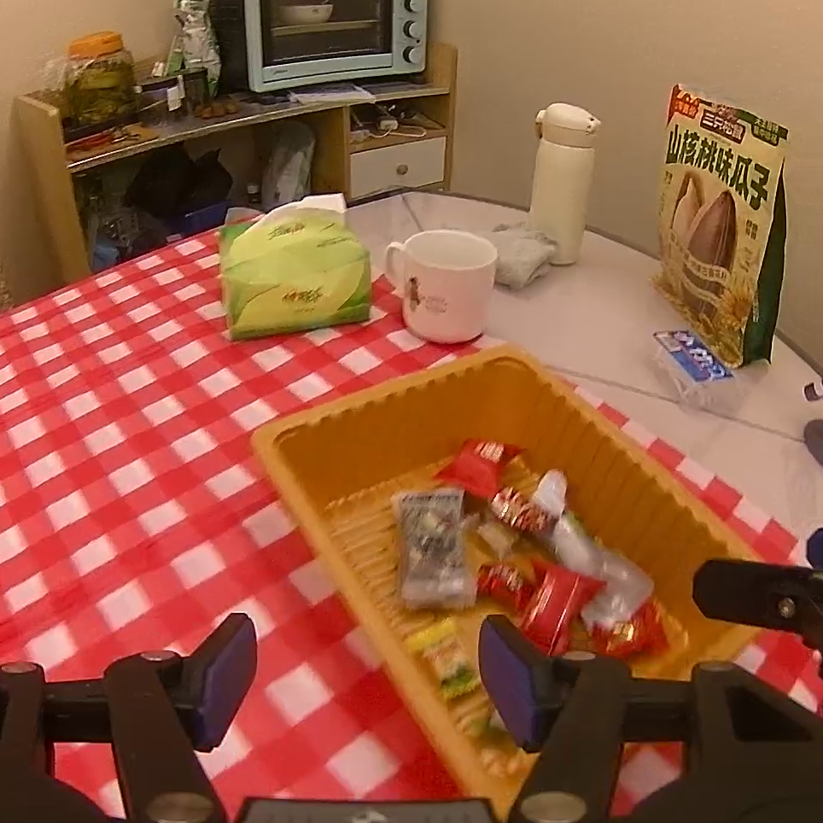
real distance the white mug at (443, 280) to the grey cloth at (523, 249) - 188 millimeters
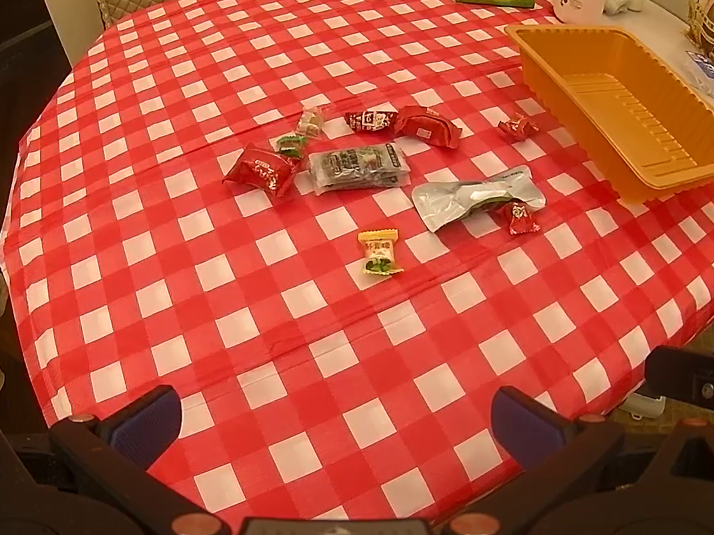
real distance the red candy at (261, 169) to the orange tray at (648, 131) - 461 millimeters
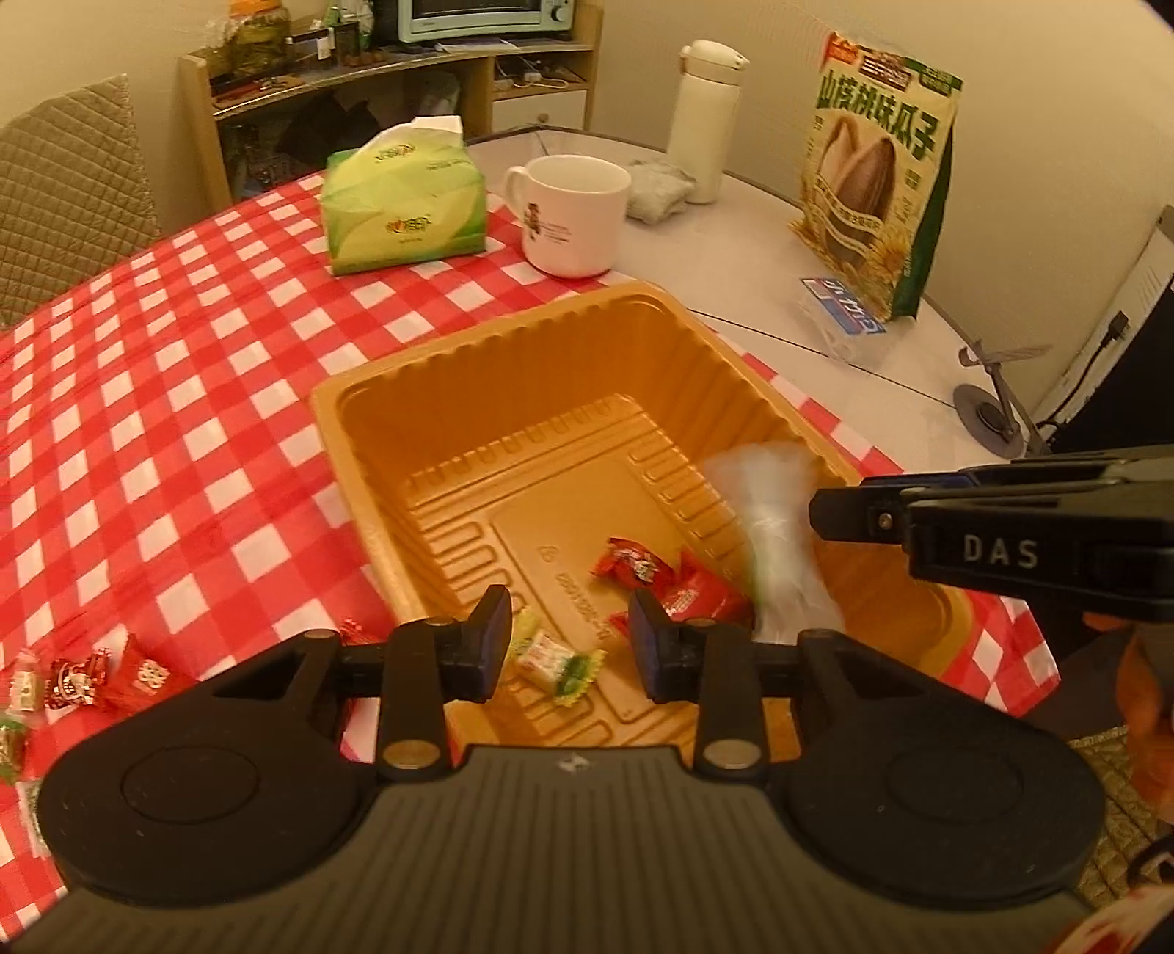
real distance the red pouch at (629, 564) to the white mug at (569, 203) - 265 millimeters
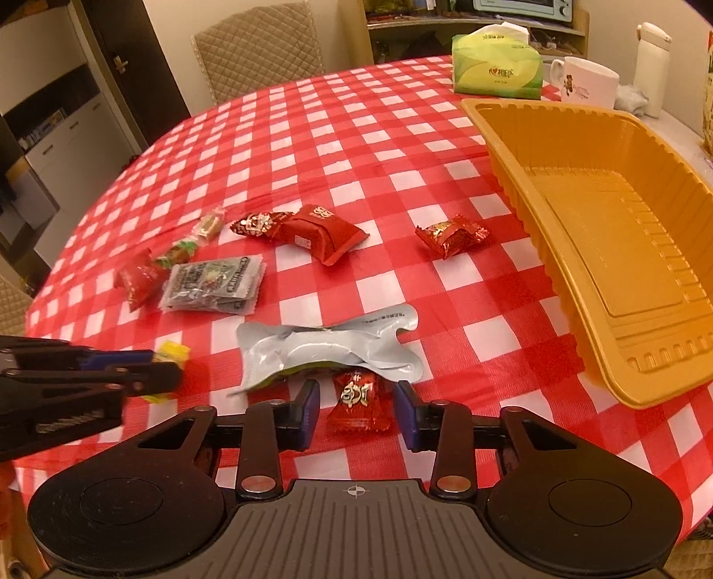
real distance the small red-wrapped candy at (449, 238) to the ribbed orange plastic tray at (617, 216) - 176 millimeters
